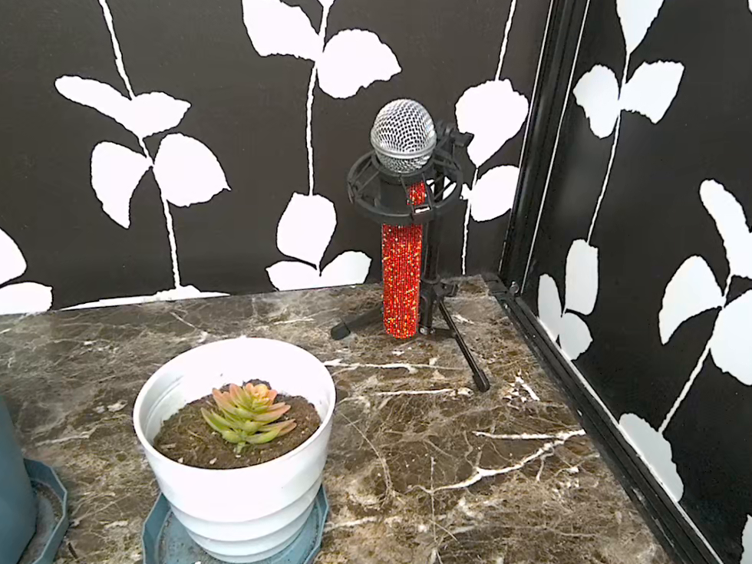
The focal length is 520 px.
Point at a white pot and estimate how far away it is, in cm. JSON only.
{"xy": [242, 511], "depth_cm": 33.1}
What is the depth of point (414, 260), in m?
0.49
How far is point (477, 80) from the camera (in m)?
0.64
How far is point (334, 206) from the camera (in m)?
0.67
